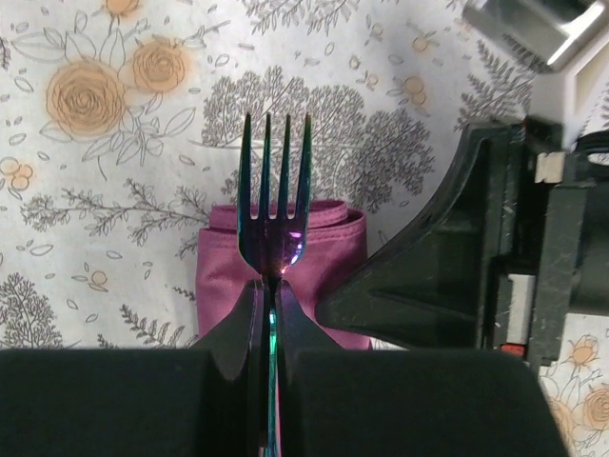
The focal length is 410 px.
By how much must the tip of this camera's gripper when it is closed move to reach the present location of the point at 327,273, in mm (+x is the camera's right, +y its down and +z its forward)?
(24, 2, 59)

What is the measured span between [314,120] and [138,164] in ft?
0.319

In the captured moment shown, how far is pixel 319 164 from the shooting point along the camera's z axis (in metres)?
0.228

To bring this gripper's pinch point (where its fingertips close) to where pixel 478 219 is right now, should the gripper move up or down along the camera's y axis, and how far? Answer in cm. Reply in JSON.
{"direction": "up", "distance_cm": 2.4}

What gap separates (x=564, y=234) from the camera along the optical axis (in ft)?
0.448

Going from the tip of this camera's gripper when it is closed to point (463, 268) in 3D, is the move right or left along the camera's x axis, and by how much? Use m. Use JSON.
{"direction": "right", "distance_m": 0.079}

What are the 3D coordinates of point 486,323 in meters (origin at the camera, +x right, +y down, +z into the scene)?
(0.072, 0.038, 0.166)

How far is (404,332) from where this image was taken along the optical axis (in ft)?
0.640

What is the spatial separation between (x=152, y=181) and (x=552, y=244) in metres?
0.178

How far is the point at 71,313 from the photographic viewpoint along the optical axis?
0.203 meters

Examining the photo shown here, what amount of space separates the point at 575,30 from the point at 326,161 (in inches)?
4.78

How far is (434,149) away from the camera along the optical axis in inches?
9.48

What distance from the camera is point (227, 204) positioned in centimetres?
21.8

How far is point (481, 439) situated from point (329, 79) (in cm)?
22.0

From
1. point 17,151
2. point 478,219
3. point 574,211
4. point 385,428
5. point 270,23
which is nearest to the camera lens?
point 385,428

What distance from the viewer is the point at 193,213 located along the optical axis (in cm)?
21.4

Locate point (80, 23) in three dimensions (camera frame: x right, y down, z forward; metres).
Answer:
(-0.115, -0.105, 0.202)

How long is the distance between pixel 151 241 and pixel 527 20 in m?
0.185

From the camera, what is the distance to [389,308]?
7.62 inches

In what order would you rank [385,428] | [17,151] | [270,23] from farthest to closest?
[270,23]
[17,151]
[385,428]

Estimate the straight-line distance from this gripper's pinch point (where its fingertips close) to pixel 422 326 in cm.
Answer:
8.2

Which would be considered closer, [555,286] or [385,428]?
[385,428]

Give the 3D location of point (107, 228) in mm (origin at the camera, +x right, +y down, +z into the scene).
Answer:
(-103, 0, 206)

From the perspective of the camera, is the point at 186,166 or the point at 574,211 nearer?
the point at 574,211

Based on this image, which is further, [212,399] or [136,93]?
[136,93]

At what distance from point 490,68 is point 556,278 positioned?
0.154 m

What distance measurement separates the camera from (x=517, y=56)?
0.154 meters
